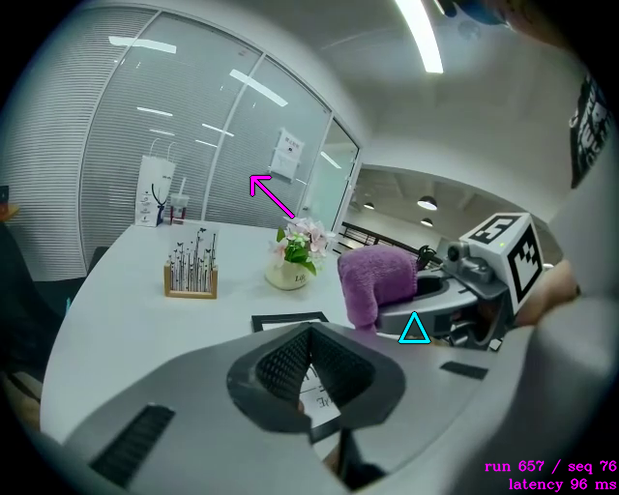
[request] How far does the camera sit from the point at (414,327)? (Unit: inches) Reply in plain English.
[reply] It's roughly 4.0 inches from the lens.
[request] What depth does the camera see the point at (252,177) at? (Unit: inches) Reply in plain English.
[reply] The point at (252,177) sits about 53.0 inches away.
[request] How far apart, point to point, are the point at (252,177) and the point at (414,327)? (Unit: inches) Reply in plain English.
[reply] 63.7 inches
